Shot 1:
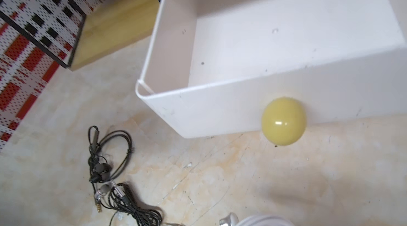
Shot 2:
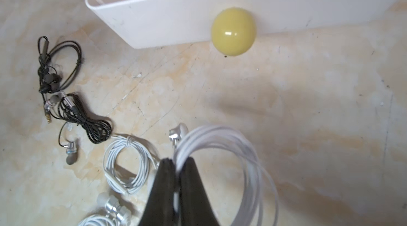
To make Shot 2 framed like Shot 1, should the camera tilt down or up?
up
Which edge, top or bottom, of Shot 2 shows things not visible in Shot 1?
bottom
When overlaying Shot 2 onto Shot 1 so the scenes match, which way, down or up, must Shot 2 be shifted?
down
